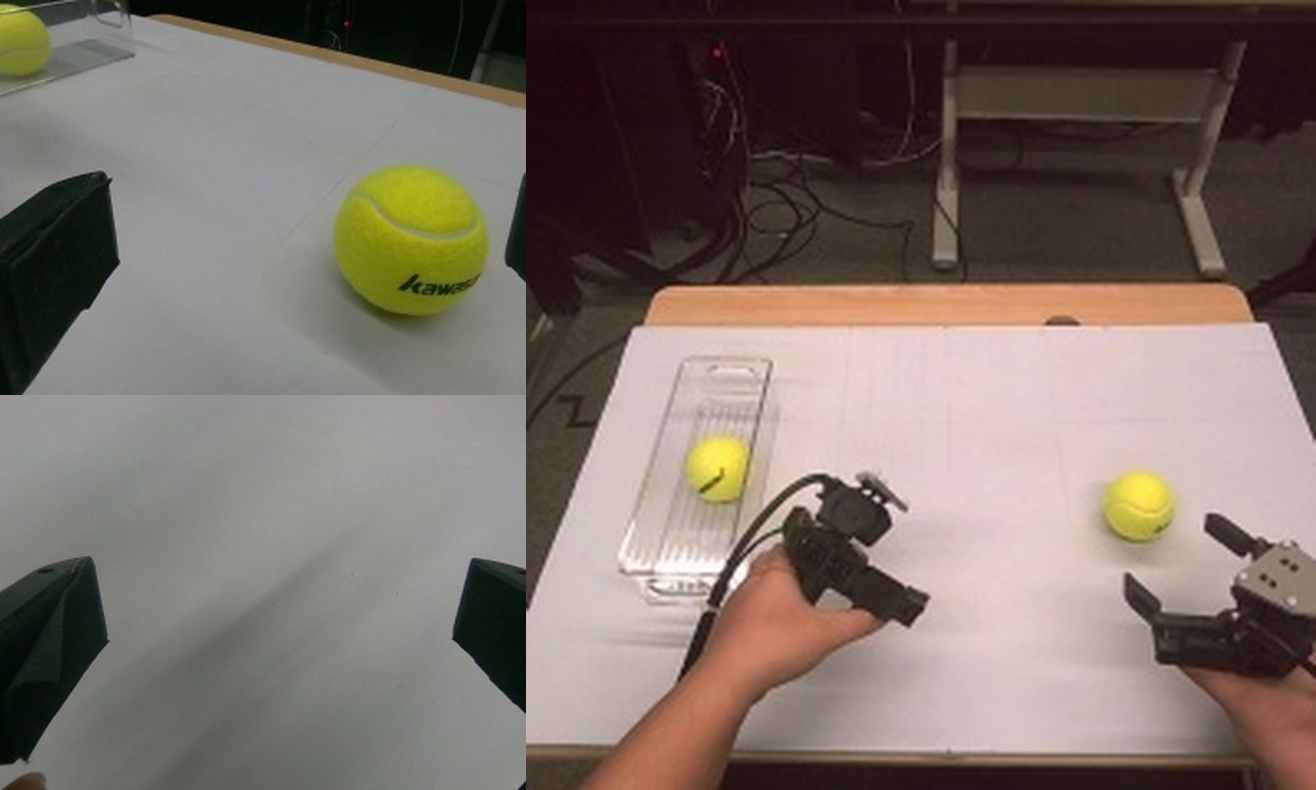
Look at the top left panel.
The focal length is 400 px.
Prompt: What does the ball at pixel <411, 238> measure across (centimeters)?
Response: 6.1

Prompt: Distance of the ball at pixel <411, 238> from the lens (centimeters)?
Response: 15.1

